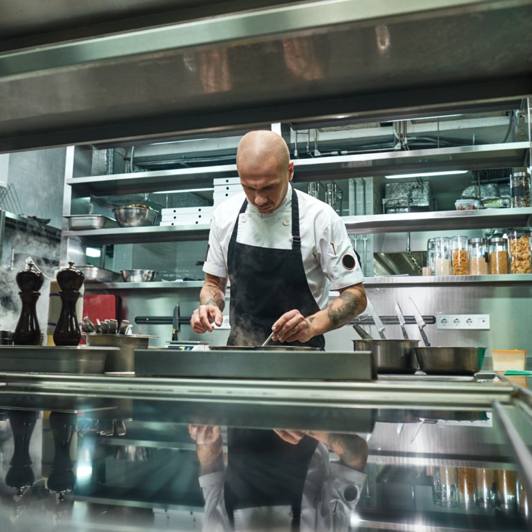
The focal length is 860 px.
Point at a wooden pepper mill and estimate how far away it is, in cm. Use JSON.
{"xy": [68, 306], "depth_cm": 307.0}
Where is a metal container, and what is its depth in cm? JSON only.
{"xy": [124, 351], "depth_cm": 303.8}
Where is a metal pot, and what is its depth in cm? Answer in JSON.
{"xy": [450, 359], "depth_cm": 325.2}
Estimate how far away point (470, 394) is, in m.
2.351
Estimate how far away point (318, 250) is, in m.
4.110
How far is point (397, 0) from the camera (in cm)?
227.1
